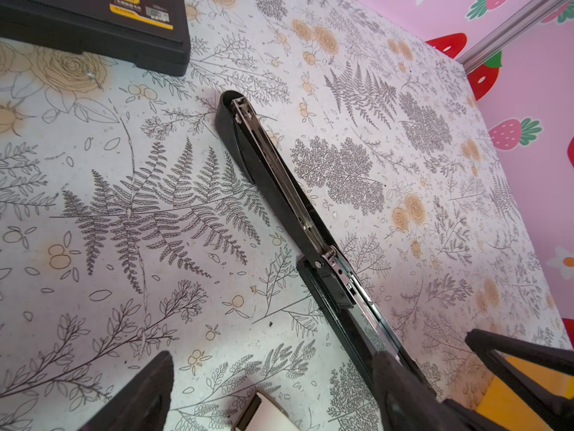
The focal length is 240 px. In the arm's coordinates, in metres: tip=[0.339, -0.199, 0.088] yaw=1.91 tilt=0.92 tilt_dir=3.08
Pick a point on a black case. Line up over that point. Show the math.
Black case: pixel (114, 29)
Going straight down, the gripper lands at: (217, 347)
Offset right in the picture ≈ -0.092 m
Offset up in the picture ≈ 0.185 m
Picture right, in the arm's axes = (cos(yaw), sin(yaw)) = (cos(1.91), sin(1.91)) = (-0.333, 0.943)
Picture up, in the arm's axes = (-sin(yaw), cos(yaw)) = (-0.943, -0.333)
Move = offset right * picture right + offset up * picture up = -0.092 * (-0.333, 0.943) + 0.185 * (-0.943, -0.333) = (-0.144, -0.148) m
Goal = tip + move = (0.339, -0.199) + (-0.144, -0.148) = (0.195, -0.347) m
Distance to move = sqrt((-0.144)^2 + (-0.148)^2) = 0.206 m
Lined up before moving (within 0.02 m)? 0.206 >= 0.02, so no
